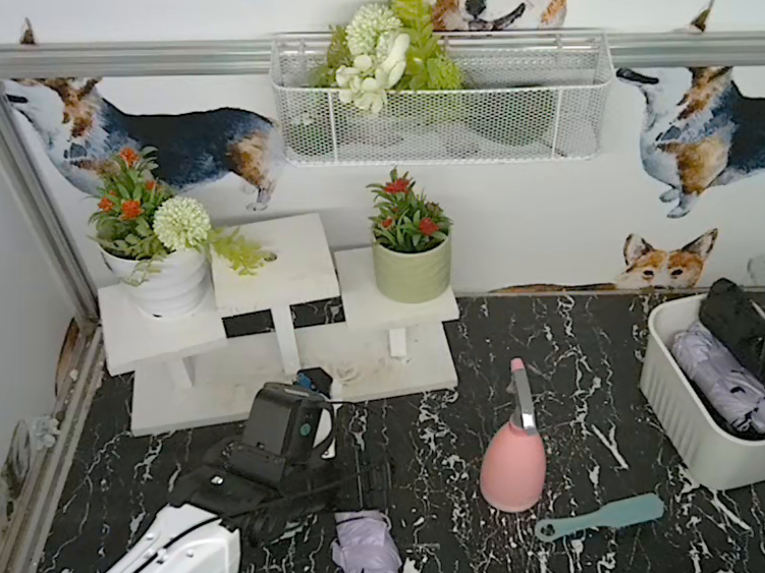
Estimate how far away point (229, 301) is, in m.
0.923
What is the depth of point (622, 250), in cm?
123.0
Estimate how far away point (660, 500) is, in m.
0.996
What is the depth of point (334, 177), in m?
0.931
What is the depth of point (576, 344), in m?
1.178
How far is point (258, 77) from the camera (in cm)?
94.3
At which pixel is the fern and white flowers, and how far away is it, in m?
(380, 51), 0.807 m
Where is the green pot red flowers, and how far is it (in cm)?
(411, 237), 92.7 cm
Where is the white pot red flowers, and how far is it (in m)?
(158, 240), 0.897 m
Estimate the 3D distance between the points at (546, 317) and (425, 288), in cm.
29.8
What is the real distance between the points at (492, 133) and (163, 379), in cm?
58.4
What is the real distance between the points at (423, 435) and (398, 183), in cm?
35.4
